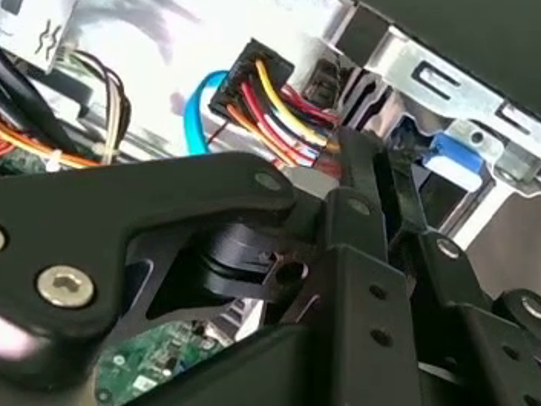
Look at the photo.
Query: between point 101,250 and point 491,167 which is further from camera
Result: Point 491,167
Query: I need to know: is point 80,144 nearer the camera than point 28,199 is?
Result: No
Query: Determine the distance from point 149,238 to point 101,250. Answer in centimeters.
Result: 1.2 centimetres
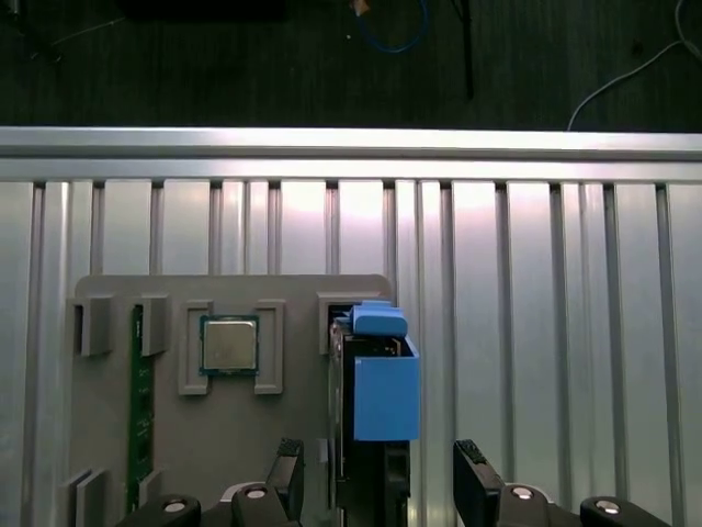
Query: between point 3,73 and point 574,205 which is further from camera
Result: Point 3,73
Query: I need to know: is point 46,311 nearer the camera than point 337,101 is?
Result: Yes
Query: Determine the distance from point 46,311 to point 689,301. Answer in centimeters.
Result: 43.8 centimetres
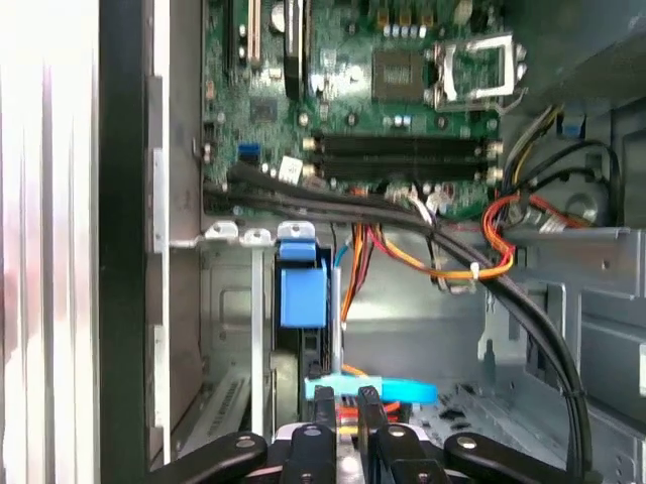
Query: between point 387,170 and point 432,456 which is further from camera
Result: Point 387,170
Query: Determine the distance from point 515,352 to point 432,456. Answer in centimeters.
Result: 21.7 centimetres
